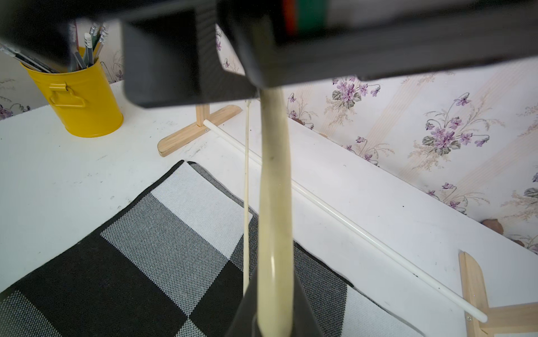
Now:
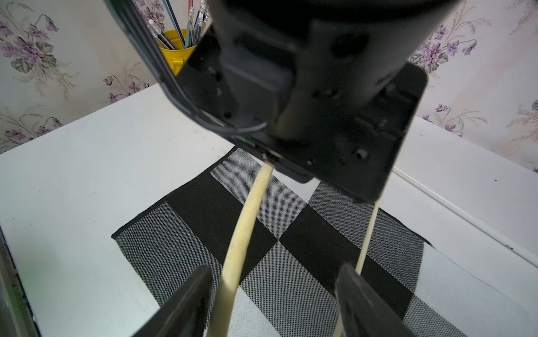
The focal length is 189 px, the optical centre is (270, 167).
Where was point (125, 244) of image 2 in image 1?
out of view
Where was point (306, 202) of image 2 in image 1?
[227, 258]
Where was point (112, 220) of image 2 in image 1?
out of view
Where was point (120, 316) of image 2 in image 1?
out of view
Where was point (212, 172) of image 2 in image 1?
[104, 232]
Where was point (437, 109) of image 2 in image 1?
[357, 141]
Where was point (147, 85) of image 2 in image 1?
[26, 108]
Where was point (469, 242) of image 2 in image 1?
[385, 275]
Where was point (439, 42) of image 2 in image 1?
[353, 83]
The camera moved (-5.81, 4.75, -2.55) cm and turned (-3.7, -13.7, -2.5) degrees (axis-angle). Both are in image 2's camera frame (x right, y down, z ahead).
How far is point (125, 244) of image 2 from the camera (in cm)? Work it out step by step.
Same point in image 1: out of view, so can't triangulate
Estimated depth ≈ 25.7 cm
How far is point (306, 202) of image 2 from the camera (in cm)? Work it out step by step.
Same point in image 1: (227, 258)
Lens distortion: small, but non-square pixels can throw off triangulation
Estimated depth ≈ 30.8 cm
